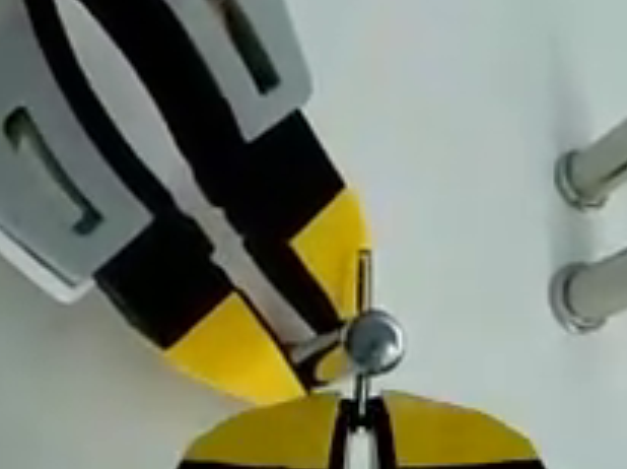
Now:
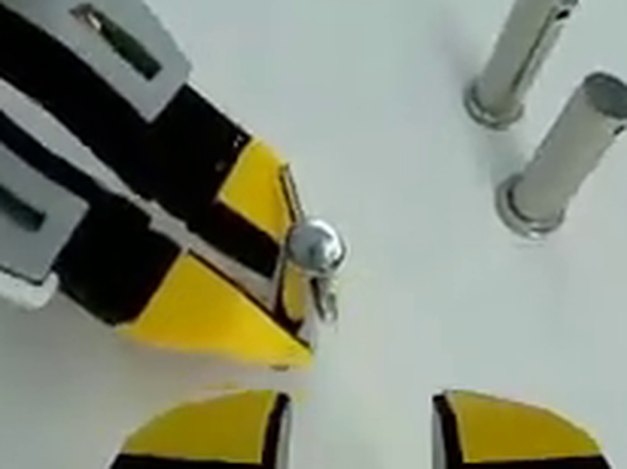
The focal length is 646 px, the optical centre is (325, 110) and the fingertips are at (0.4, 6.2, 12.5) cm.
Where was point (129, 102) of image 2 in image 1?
[233, 112]
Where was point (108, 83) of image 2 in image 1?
[216, 84]
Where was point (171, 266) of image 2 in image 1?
[219, 303]
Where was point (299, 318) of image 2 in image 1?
[326, 380]
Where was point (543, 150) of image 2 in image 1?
[618, 258]
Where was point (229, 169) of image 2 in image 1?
[312, 216]
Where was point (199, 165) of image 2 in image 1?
[282, 203]
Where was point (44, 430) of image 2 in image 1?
[36, 423]
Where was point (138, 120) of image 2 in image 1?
[236, 135]
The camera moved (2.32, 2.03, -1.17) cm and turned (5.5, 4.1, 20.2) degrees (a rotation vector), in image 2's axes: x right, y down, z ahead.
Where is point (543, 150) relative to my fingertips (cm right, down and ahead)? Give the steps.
Match in image 1: (618, 258)
Lens distortion: too large to triangulate
Depth by eye ~ 19.9 cm
Right of the camera ~ 7.0 cm
Down from the camera ~ 1.3 cm
From the fingertips = (right, down, depth) - fingertips = (7.0, 1.3, 19.9) - (0.4, 6.2, 12.5) = (6.6, -4.9, 7.4) cm
Between the fingers? no
